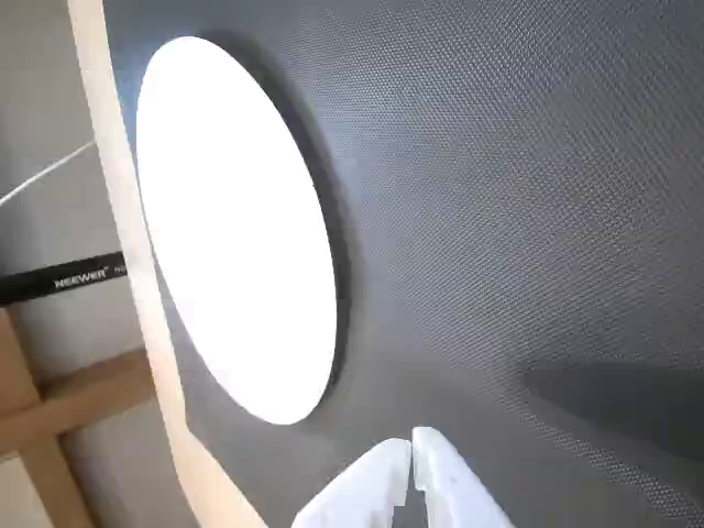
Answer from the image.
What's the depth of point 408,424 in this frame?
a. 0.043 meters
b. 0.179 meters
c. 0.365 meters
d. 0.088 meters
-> b
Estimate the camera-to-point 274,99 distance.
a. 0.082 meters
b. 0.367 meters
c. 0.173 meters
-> c
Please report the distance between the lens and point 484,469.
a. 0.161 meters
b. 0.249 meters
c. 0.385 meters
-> a
